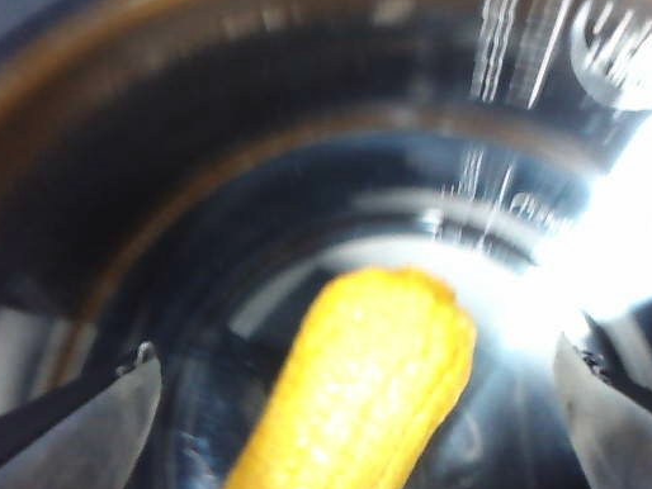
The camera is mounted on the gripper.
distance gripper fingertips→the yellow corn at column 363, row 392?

approx. 15 mm

